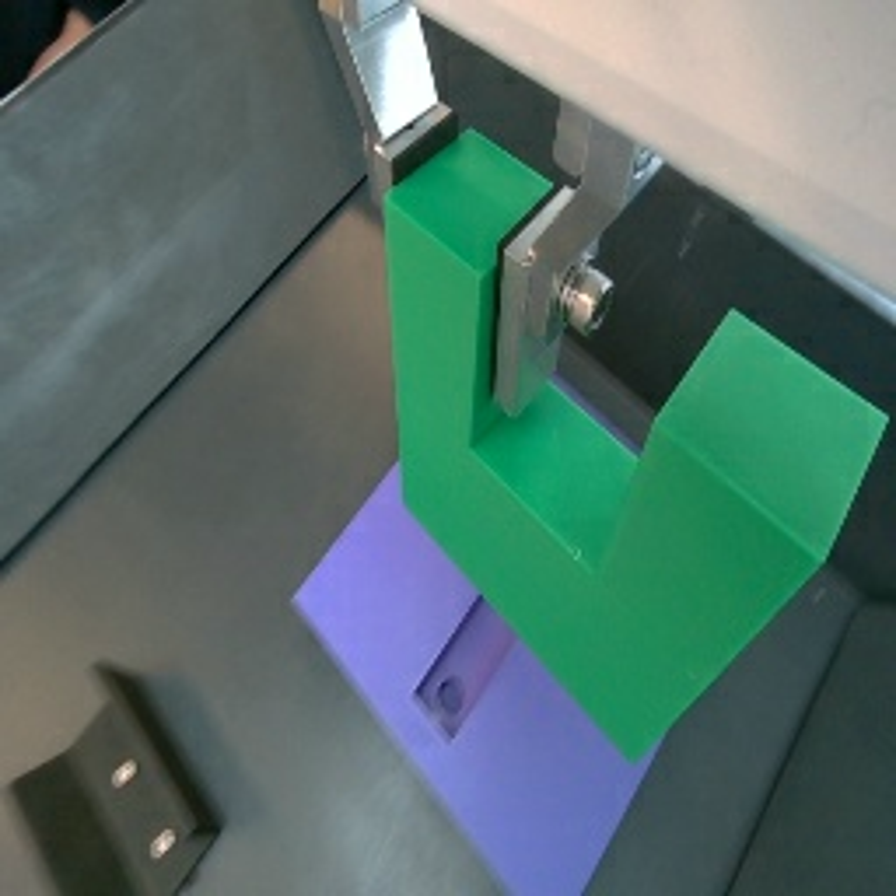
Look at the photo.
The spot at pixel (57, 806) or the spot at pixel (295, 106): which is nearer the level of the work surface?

The spot at pixel (57, 806).

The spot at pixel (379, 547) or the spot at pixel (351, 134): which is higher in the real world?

The spot at pixel (379, 547).

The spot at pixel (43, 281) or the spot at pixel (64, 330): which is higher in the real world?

The spot at pixel (43, 281).

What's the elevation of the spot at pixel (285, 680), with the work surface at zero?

0.0 centimetres.

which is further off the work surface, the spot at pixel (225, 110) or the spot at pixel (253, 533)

The spot at pixel (225, 110).

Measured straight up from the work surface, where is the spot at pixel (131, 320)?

4.3 centimetres.

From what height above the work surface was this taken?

42.8 centimetres.

